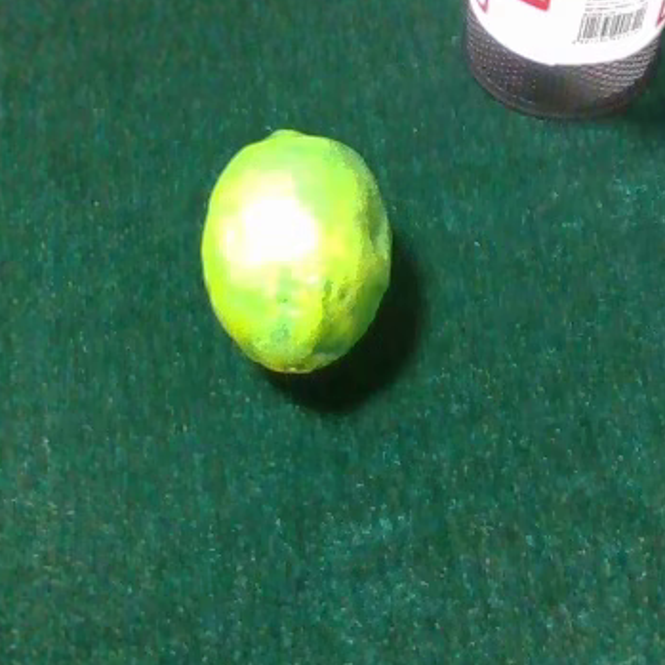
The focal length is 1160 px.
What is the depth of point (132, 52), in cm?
48.6
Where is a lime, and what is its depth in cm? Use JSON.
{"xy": [296, 244], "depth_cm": 36.0}
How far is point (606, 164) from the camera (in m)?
0.456
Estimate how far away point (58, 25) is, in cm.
49.5
